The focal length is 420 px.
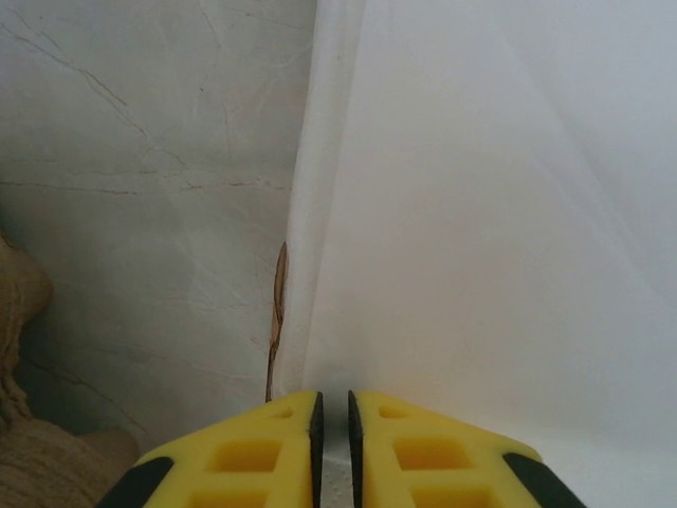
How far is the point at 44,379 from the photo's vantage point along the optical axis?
0.483 feet

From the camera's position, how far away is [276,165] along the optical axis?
0.14 m

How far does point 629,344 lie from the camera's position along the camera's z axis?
0.14m

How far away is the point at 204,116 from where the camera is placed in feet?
0.46

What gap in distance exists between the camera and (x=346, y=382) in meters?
0.13

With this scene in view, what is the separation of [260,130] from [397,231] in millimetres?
57

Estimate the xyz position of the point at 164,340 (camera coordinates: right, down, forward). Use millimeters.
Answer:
(-59, 30, 145)

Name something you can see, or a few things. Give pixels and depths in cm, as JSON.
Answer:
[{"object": "white napkin", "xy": [497, 212], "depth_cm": 13.9}]

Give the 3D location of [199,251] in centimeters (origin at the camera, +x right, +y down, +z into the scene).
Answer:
(-4.6, -0.1, 14.4)

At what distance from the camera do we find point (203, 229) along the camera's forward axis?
0.14 metres

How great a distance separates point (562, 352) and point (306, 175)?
0.11m

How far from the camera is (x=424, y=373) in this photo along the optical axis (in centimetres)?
13.7

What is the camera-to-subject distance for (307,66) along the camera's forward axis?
0.14 meters

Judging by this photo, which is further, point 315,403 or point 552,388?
point 552,388

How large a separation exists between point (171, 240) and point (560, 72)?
0.467 feet

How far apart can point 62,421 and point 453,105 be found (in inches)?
6.91

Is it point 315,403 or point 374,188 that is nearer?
point 315,403
